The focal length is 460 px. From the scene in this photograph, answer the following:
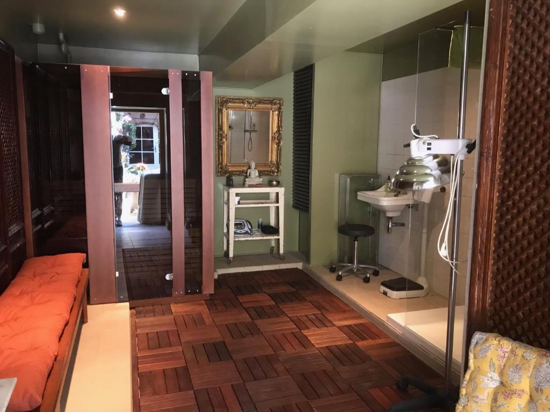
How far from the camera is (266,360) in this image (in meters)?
3.30

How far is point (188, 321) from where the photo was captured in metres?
3.99

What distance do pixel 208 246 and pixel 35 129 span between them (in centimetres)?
181

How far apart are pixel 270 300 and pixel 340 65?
8.96 ft

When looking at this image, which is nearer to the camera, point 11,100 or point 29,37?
point 11,100

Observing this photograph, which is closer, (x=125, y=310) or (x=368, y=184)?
(x=125, y=310)

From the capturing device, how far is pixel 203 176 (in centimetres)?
432

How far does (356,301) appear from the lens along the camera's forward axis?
431cm

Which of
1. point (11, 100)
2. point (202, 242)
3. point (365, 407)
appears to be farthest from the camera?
point (202, 242)

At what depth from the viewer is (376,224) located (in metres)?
5.37

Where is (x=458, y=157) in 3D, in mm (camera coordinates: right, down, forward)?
(940, -246, 2379)

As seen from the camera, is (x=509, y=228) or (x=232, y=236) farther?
(x=232, y=236)

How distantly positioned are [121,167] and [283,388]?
2.38 m

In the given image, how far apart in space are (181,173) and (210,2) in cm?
148

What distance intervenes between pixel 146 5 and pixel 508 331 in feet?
11.5

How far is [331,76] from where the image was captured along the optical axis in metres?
5.22

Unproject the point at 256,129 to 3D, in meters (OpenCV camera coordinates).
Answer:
(-0.23, -0.95, 5.77)

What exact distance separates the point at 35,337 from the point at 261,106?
13.1 feet

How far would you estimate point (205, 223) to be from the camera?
14.4ft

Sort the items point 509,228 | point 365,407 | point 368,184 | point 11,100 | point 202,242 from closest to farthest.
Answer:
point 509,228
point 365,407
point 11,100
point 202,242
point 368,184

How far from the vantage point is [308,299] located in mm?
4574

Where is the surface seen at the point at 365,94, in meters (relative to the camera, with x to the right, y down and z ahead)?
(1.05, -1.30, 5.39)

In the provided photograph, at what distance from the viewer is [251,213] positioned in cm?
590
